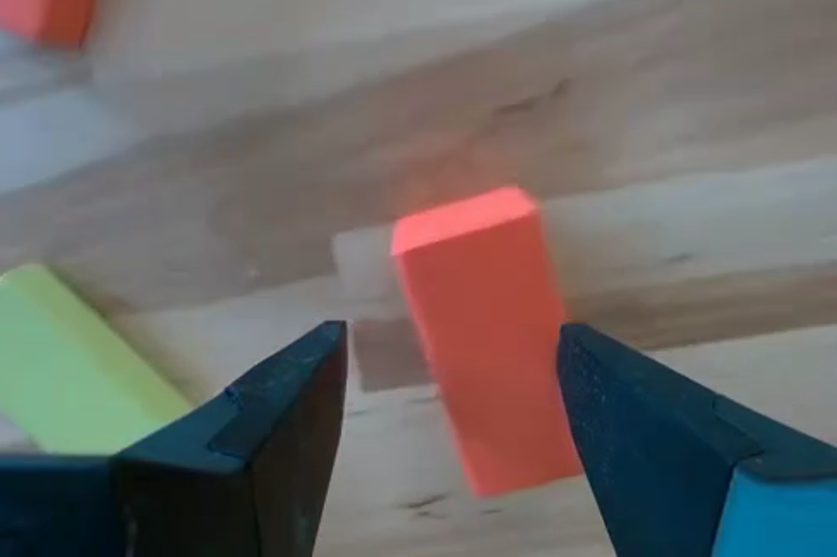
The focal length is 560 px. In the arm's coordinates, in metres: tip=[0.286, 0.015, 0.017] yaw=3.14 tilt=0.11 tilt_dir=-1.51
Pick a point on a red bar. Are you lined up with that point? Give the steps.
Red bar: pixel (486, 343)
Going straight down, the gripper lands at: (461, 340)
Gap right in the image ≈ 0.005 m
Gap up in the image ≈ -0.001 m
Image right, in the arm's axes = (cos(yaw), sin(yaw)) = (cos(3.14), sin(3.14)) = (-1.000, 0.002)
Image up, in the arm's axes = (-sin(yaw), cos(yaw)) = (-0.002, -1.000)
Move = gap right · image right + gap up · image up = 0.005 · (-1.000, 0.002) + (-0.001) · (-0.002, -1.000) = (-0.005, 0.001) m
Goal = tip + move = (0.286, 0.015) + (-0.005, 0.001) = (0.281, 0.016) m
Distance to move = √((-0.005)² + 0.001²) = 0.005 m
Lined up (within 0.02 m)? 0.005 < 0.02, so yes
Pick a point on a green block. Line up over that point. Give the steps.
Green block: pixel (55, 376)
Going straight down, the gripper lands at: (461, 340)
Gap right in the image ≈ -0.099 m
Gap up in the image ≈ -0.016 m
Image right, in the arm's axes = (cos(yaw), sin(yaw)) = (cos(3.14), sin(3.14)) = (-1.000, 0.002)
Image up, in the arm's axes = (-sin(yaw), cos(yaw)) = (-0.002, -1.000)
Move = gap right · image right + gap up · image up = -0.099 · (-1.000, 0.002) + (-0.016) · (-0.002, -1.000) = (0.099, 0.016) m
Goal = tip + move = (0.286, 0.015) + (0.099, 0.016) = (0.385, 0.031) m
Distance to move = √(0.099² + 0.016²) = 0.100 m
Already lined up (within 0.02 m)? 0.100 ≥ 0.02, so no
